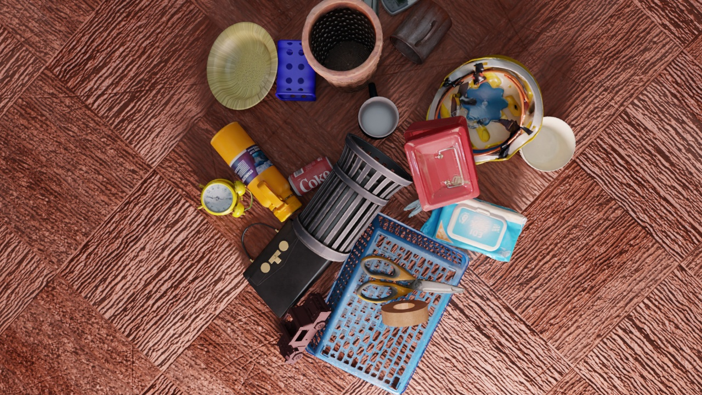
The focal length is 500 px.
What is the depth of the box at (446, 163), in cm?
102.5
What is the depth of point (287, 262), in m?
1.088
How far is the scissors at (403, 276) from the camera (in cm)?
104.2
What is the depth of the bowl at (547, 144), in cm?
108.7
